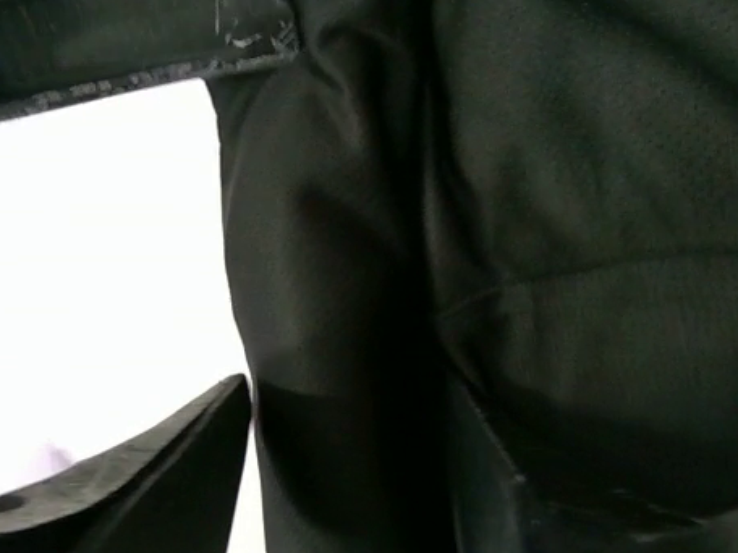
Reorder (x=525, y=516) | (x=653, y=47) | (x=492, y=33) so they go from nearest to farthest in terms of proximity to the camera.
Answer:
(x=525, y=516), (x=653, y=47), (x=492, y=33)

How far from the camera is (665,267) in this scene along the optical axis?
0.103 metres

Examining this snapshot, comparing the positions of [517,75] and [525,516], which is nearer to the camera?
[525,516]

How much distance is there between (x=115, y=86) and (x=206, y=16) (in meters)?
0.025

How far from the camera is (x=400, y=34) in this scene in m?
0.125

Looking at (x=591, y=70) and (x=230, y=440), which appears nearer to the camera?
(x=591, y=70)

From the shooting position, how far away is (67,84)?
0.140 m

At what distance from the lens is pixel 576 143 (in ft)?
0.362

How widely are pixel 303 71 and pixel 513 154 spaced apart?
46 millimetres

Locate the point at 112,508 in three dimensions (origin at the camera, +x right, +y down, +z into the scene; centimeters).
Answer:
(-3.1, 2.8, 7.4)

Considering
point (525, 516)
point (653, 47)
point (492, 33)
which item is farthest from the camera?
point (492, 33)

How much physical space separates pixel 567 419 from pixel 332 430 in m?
0.048

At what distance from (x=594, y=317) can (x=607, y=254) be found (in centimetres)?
1.2

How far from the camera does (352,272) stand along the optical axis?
13.0cm

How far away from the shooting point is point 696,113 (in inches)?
3.73

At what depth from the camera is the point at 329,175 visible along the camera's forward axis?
0.420 feet

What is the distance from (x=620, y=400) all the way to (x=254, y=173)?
86 millimetres

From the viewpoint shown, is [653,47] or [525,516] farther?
[653,47]

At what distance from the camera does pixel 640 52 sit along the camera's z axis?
9.9 cm

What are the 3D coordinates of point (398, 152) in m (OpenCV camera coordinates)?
(0.006, -0.025, 0.129)

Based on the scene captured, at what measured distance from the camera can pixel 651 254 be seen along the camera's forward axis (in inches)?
4.11

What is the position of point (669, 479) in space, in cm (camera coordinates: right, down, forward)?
(5.3, 3.6, 10.9)
